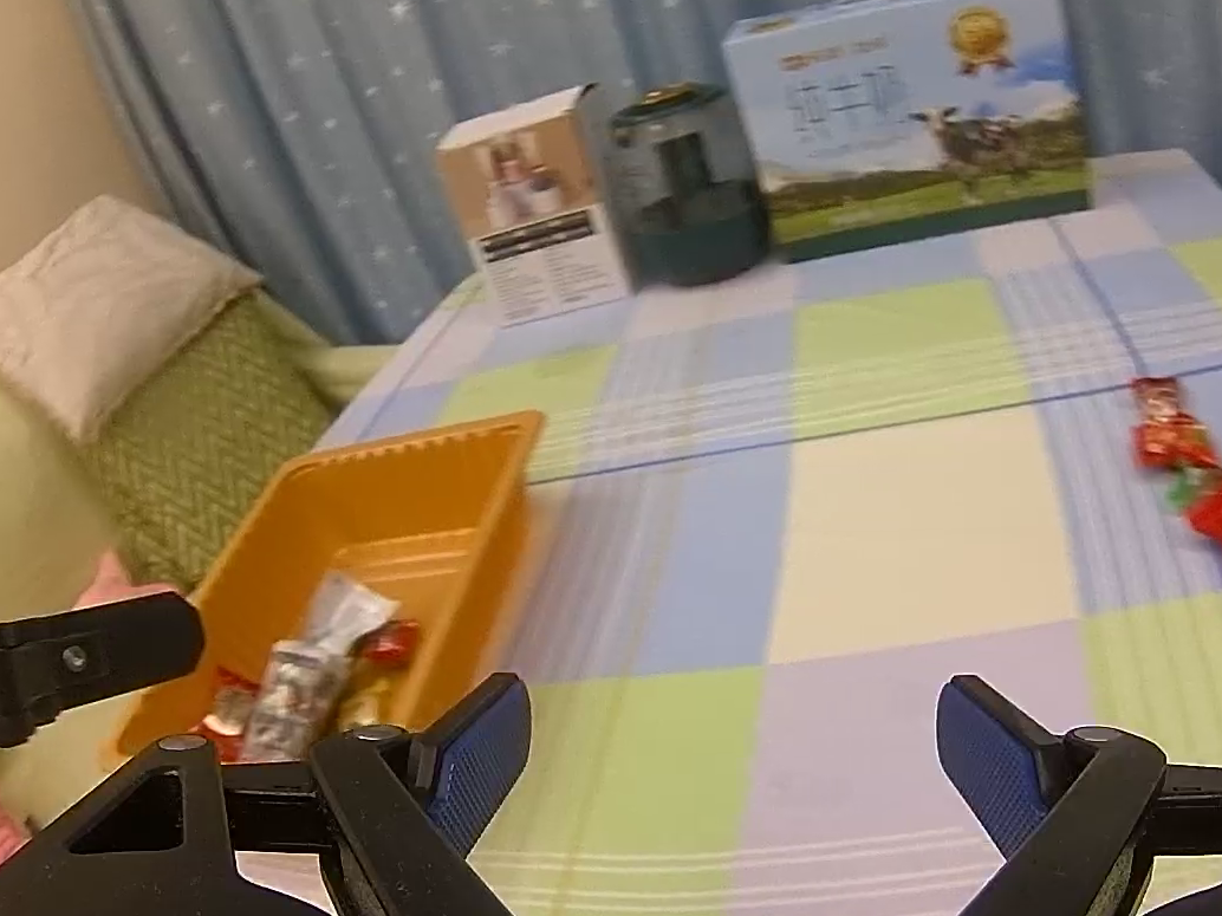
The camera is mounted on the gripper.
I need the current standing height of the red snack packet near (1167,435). ~1.6 centimeters.
